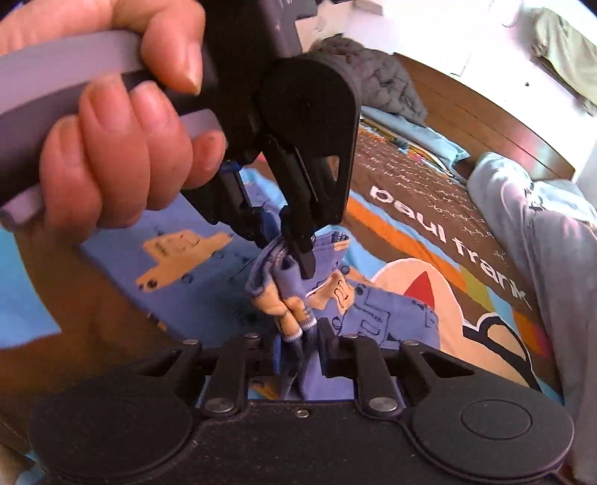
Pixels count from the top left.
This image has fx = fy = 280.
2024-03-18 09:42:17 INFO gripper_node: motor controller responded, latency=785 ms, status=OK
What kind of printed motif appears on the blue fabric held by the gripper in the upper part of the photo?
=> Orange-tan cartoon vehicles
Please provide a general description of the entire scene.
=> A hand at the upper left holds a black and grey gripper tool that is pinching a piece of blue printed fabric. The black jaws of another gripper extend into view from the bottom edge. Behind them is a bed with a colourful printed cover, bunched grey fabrics and a wooden headboard.
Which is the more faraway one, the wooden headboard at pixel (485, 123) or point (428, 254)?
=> wooden headboard at pixel (485, 123)
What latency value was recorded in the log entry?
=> The recorded latency was 785 ms.
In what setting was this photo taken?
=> The photo was taken indoors, over a bed with a multicoloured printed cover.
